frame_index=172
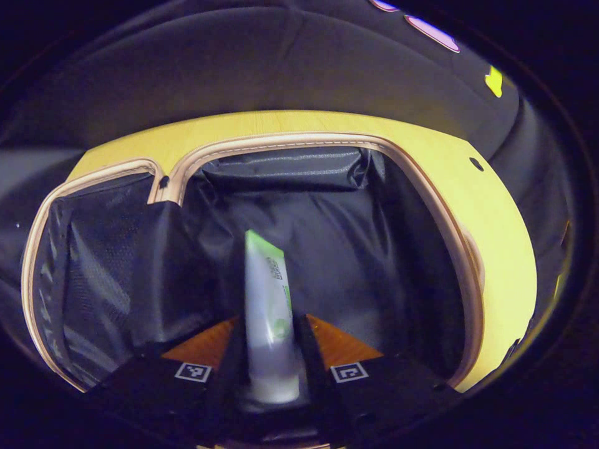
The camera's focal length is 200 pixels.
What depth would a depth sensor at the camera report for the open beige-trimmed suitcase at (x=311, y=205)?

roughly 20.8 cm

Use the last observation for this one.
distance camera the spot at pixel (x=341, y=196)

roughly 21.8 cm

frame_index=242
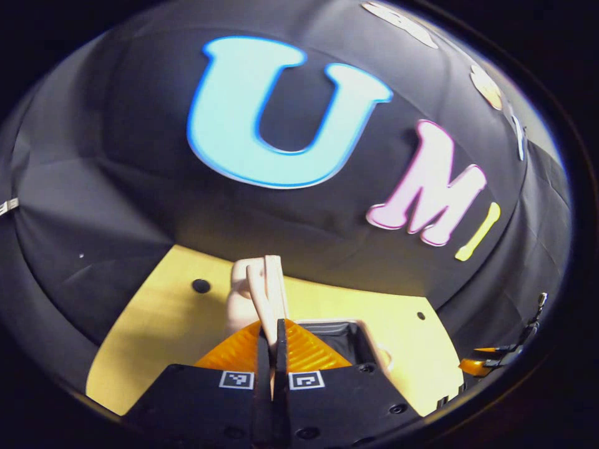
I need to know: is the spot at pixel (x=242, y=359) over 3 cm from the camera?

yes

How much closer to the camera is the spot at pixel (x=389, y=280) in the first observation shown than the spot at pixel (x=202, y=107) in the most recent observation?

7.4 cm

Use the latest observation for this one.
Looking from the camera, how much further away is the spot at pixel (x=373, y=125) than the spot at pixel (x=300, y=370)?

roughly 25.1 cm

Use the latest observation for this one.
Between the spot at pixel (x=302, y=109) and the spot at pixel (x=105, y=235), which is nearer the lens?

the spot at pixel (x=302, y=109)

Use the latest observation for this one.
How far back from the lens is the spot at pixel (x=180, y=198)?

roughly 37.6 cm

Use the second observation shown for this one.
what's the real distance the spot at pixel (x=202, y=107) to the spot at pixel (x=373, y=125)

roughly 31.1 cm

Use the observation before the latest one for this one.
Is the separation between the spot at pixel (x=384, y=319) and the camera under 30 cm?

yes

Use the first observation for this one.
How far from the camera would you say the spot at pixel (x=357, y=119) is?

roughly 35.6 cm

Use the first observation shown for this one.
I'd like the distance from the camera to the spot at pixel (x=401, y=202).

roughly 19.0 cm

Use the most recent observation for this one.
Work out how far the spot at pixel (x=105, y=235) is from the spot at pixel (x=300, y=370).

roughly 56.9 cm

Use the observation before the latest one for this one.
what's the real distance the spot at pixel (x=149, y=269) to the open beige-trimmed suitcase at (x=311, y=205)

roughly 16.3 cm

